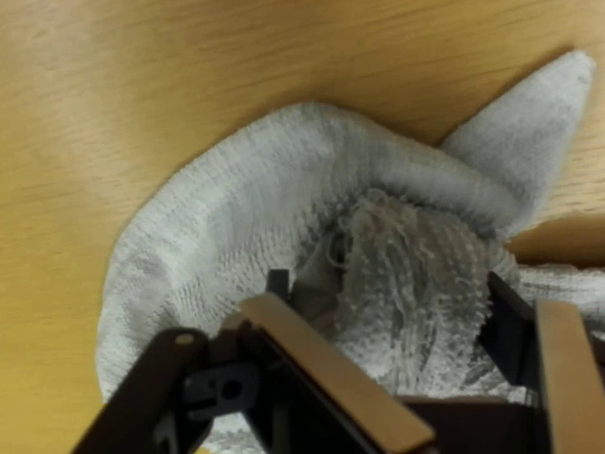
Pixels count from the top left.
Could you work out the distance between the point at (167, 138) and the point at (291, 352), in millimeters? ~140 millimeters
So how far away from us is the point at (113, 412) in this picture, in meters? ~0.083 meters
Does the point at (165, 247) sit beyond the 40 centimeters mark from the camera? No
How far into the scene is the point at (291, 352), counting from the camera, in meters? ~0.099 meters
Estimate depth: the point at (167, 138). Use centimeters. ~20.7 centimeters
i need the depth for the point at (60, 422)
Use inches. ~13.7 inches
